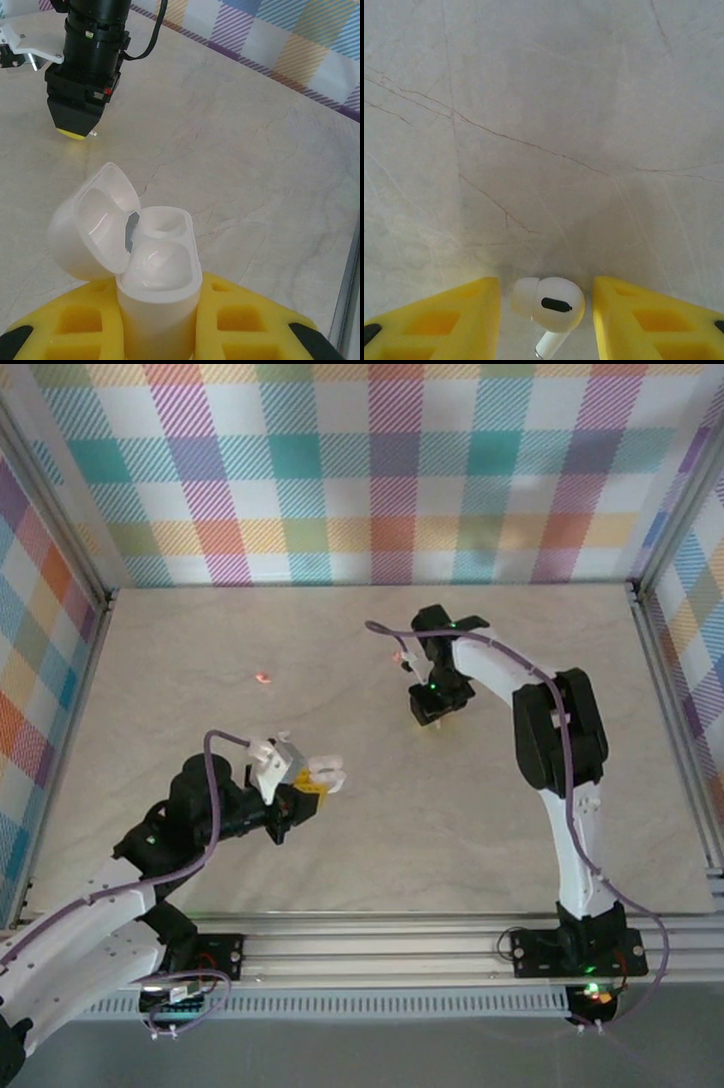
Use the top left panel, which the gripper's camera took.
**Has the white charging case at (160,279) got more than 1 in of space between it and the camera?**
Yes.

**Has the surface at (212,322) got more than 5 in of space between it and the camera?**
No.

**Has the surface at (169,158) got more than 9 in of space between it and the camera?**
Yes.

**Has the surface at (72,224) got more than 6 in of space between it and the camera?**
No.

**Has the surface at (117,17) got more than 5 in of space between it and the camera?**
Yes.

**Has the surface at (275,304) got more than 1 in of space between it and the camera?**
Yes.

